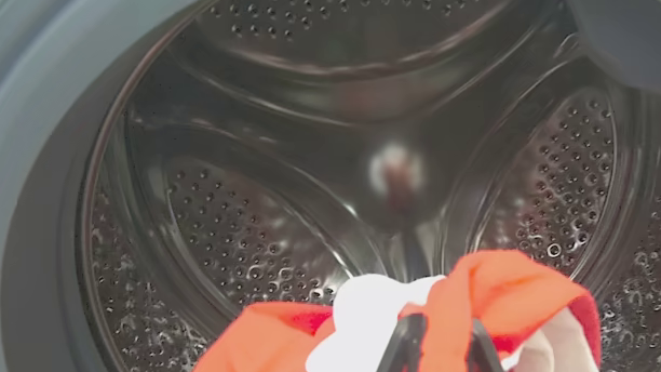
### How far back from the lens is the point at (17,138), in metres? Number only.
0.152

### Guess how far the point at (99,13) is from the lens. (in metres) Number only.
0.141

### Depth reading at the point at (23,143), in metres? Number only.
0.154

### What distance is the point at (46,310) from the camera at, in metres? Number only.
0.189

### Say whether the point at (441,254) is located less than 0.9 m from the camera that shot this.
yes

